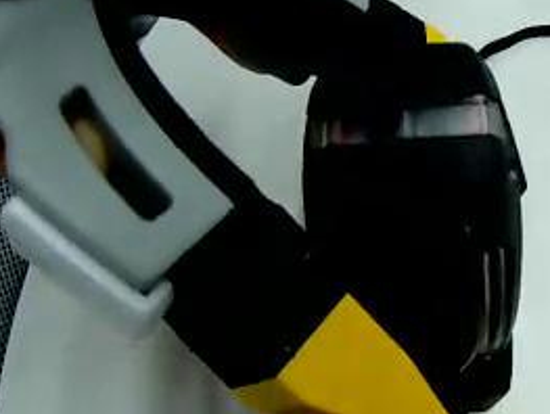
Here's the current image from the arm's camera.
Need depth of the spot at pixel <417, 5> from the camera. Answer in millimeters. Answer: approximately 257 mm
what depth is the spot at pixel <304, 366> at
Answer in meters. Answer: approximately 0.069 m
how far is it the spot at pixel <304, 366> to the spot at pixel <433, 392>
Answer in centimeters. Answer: approximately 3.3 cm
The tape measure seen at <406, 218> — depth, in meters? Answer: approximately 0.077 m
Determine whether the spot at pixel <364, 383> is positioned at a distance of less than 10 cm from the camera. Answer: yes
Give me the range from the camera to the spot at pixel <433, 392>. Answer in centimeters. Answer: approximately 8.2 cm
